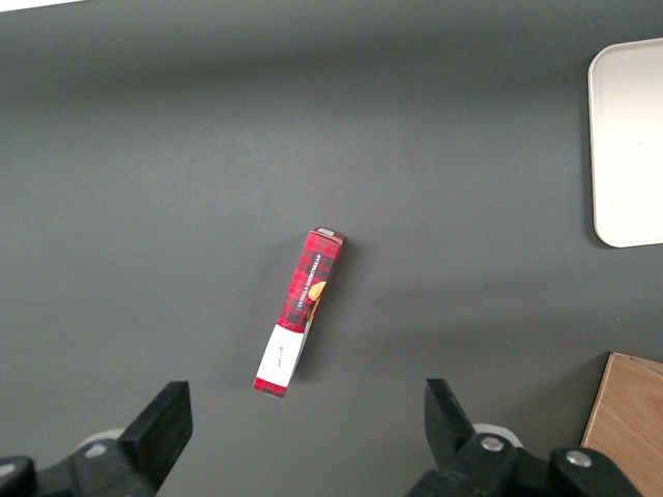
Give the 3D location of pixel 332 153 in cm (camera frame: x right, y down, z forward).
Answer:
(-0.3, -13.6, 54.6)

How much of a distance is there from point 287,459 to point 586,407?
44.2 cm

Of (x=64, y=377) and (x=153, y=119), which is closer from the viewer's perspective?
(x=153, y=119)

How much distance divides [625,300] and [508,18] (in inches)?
16.29

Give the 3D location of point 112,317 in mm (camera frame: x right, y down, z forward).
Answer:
(-324, 93, 583)

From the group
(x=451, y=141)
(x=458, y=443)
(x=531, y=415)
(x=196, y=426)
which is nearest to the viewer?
(x=458, y=443)

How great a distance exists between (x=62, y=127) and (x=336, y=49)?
0.393 m

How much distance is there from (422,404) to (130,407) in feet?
1.486

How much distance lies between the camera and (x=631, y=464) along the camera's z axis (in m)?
0.505

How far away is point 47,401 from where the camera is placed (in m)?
0.601

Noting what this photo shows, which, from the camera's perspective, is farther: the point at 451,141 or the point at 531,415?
the point at 531,415

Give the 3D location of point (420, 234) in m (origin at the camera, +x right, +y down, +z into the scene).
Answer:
(0.118, -0.027, 0.553)

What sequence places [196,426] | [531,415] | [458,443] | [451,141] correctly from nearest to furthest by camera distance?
[458,443], [451,141], [531,415], [196,426]

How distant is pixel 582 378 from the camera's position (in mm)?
567

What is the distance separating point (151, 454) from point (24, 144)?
626 mm

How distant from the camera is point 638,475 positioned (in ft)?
1.626

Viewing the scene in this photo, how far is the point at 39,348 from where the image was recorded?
23.28 inches

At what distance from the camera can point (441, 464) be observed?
0.365 ft

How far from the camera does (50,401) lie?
1.971 ft

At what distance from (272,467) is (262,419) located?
7.8cm

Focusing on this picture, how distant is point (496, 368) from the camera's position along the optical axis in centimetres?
57.1

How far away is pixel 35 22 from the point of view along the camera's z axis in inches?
21.26

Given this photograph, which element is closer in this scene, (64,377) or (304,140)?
(304,140)
